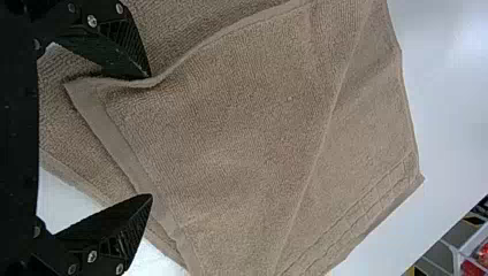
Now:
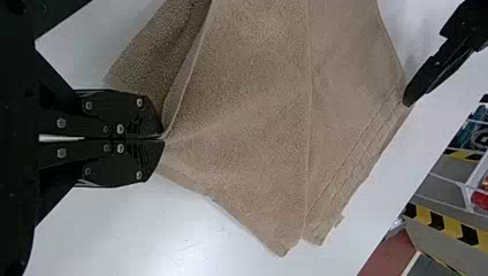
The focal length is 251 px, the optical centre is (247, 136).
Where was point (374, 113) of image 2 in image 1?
[369, 188]
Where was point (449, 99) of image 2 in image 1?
[463, 180]
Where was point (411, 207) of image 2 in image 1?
hidden
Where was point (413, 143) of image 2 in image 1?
[409, 224]
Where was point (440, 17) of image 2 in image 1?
[474, 88]
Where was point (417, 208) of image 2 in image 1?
hidden
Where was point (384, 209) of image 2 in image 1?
out of view
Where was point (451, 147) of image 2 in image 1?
hidden
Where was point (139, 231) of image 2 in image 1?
out of view
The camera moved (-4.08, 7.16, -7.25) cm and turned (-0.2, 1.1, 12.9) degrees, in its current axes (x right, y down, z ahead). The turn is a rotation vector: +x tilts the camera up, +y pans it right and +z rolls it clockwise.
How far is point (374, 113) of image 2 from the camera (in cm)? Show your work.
Same point in image 1: (369, 188)
Lens distortion: small
Without the rotation = (369, 188) rotated by (0.2, -1.1, -12.9) degrees = (371, 159)
Disparity in y = 159 - 113 = 46 px
Pixels from centre = 159 - 136 = 23 px
Depth = (focal length * move down - pixels from centre * move ahead) / disparity = (251 * 7.16 - 23 * (-7.25)) / 46 = (1797.16 - (-166.75)) / 46 = 1963.91 / 46 = 42.7 cm
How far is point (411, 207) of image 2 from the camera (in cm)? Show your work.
Same point in image 1: hidden, so can't triangulate
Depth by eye: about 201.7 cm
